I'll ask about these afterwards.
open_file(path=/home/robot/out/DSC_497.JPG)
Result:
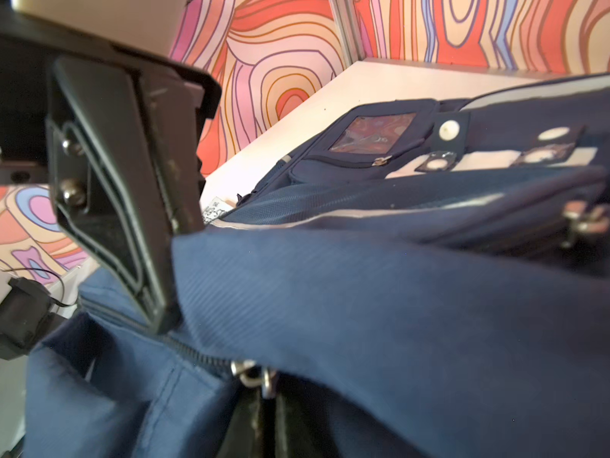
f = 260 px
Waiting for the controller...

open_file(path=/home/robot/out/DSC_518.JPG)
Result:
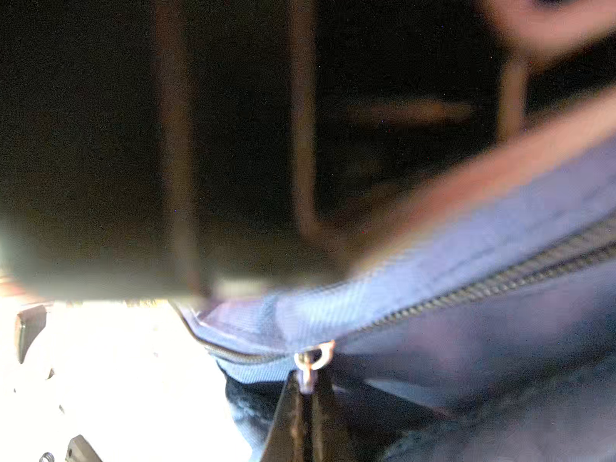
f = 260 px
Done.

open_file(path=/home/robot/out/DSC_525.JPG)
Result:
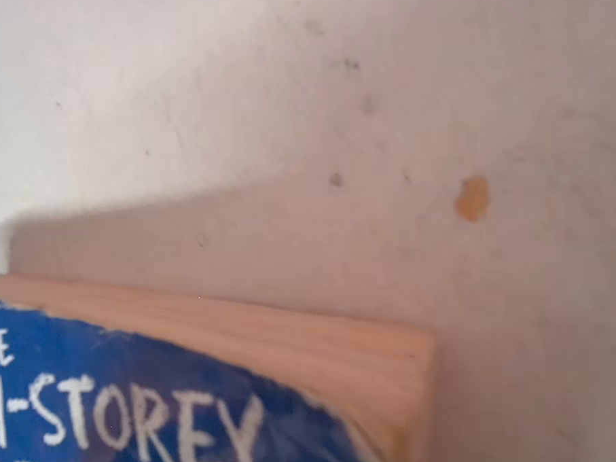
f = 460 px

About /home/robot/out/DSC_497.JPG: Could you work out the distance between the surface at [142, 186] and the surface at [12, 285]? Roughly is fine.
44 centimeters
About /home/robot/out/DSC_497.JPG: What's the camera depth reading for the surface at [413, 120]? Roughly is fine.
36 centimeters
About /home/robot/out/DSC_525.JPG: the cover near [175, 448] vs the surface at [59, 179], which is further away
the surface at [59, 179]
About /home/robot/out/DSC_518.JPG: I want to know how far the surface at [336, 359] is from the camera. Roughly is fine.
9 centimeters
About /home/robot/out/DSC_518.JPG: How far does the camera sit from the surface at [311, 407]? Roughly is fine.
7 centimeters
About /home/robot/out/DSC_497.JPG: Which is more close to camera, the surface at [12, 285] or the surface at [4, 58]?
the surface at [4, 58]
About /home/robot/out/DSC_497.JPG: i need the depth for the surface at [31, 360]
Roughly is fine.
9 centimeters
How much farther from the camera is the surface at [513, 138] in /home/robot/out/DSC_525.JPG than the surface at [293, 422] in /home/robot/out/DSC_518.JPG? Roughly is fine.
2 centimeters
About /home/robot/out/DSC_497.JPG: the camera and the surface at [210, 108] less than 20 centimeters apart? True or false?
true
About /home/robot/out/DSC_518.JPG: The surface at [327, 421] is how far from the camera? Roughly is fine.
7 centimeters
